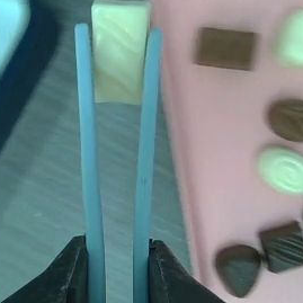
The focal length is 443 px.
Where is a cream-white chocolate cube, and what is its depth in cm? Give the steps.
Location: (119, 34)
Edges: (119, 1), (119, 103)
Span in pixels = 103 - 1 = 102 px
True span ≈ 3.3 cm
Distance = focal length · true span / span in pixels = 443 · 3.3 / 102 = 14.3 cm
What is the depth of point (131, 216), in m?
0.28
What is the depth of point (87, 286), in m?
0.10
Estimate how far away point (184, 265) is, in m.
0.29
